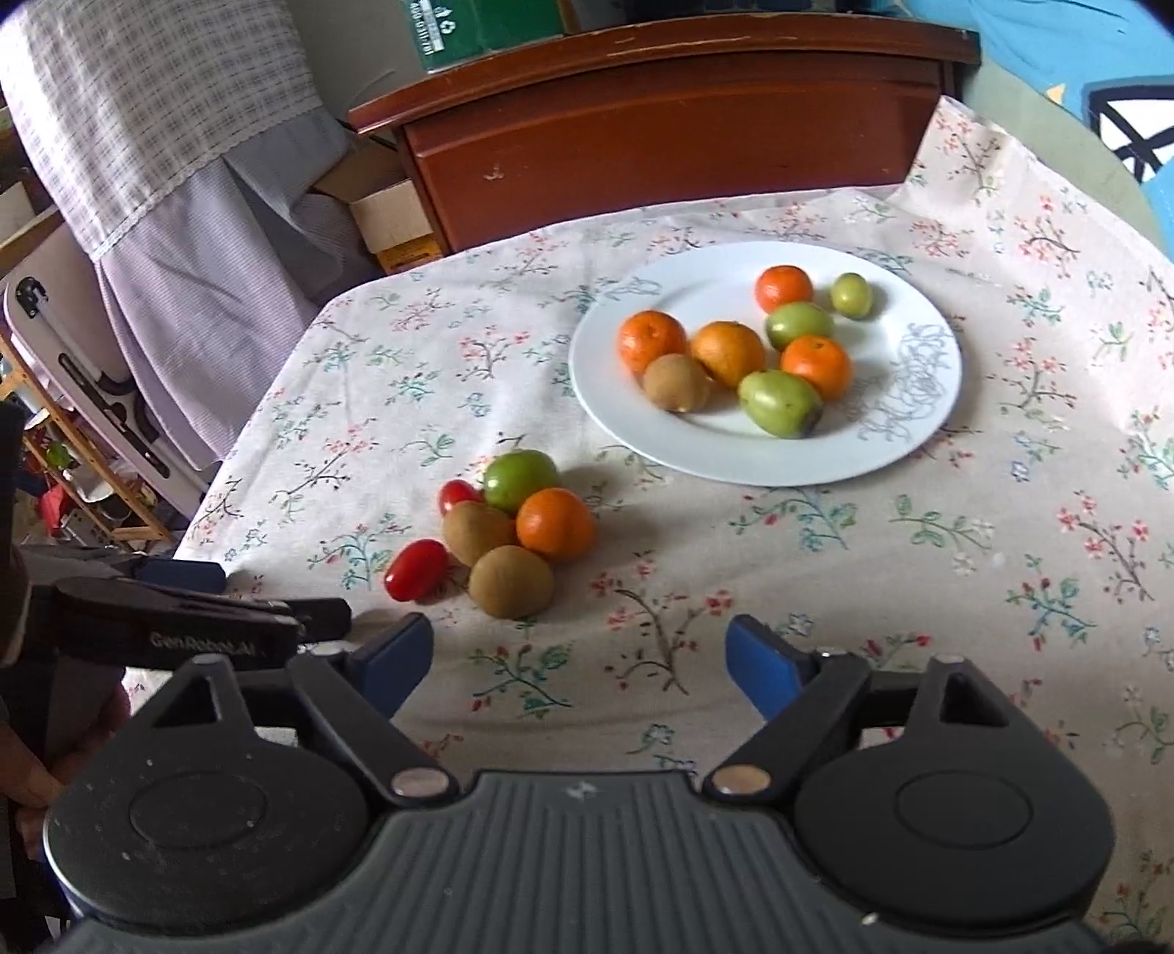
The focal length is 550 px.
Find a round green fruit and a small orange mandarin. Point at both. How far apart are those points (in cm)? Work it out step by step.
Round green fruit: at (523, 479), depth ≈ 22.4 cm
Small orange mandarin: at (556, 523), depth ≈ 20.4 cm
Offset across the image ≈ 2.2 cm
Depth offset = 22.4 − 20.4 = 2.0 cm
Distance = √(offset across the image² + depth offset²) = √(2.2² + 2.0²) = 3.0 cm
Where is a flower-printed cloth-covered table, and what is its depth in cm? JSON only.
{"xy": [918, 588], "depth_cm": 17.0}
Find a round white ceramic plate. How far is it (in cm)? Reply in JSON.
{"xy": [918, 441], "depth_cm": 19.5}
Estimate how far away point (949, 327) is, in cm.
23.0
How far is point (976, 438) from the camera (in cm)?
19.9
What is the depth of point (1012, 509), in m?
0.175
